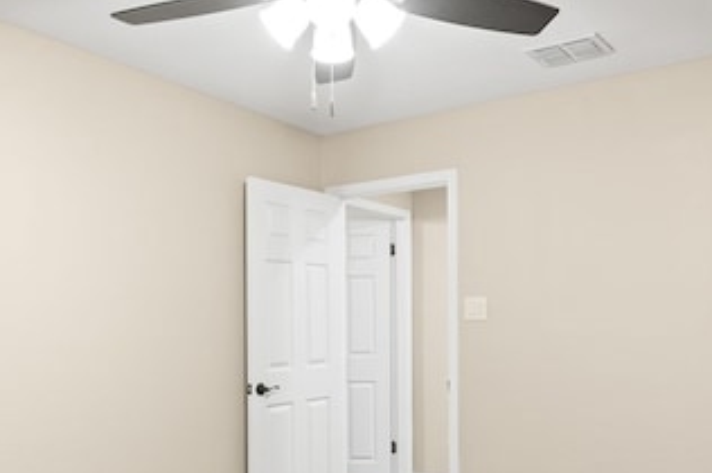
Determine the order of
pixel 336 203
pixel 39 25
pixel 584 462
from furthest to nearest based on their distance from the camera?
pixel 336 203 → pixel 584 462 → pixel 39 25

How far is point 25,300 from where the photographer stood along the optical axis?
2829 millimetres

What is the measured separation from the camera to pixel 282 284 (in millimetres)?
3981

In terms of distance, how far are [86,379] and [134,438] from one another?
0.39m

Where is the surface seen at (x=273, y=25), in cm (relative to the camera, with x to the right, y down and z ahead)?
(-24, -59, 206)

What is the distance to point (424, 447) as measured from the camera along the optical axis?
5323 mm

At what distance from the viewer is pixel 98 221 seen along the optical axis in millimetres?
3179

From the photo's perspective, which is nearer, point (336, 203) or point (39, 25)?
point (39, 25)

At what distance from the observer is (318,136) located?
462 centimetres

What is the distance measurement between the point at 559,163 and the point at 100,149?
2.29 meters

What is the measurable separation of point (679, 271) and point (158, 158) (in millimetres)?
2554

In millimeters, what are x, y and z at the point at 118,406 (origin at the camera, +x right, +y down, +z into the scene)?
(-1126, 805, 3141)

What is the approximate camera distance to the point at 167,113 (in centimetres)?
358

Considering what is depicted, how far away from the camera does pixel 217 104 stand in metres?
3.88

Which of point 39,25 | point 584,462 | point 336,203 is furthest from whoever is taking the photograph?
point 336,203

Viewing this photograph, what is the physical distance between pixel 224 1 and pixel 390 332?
147 inches

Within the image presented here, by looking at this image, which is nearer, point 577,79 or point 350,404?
point 577,79

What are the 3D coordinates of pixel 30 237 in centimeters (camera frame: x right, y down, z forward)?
(-139, 1, 289)

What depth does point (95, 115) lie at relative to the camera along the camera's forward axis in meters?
3.23

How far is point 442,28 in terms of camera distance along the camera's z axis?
3029 millimetres

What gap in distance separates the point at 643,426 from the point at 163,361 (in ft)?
7.74

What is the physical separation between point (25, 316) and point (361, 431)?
122 inches

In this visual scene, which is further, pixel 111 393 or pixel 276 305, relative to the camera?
pixel 276 305
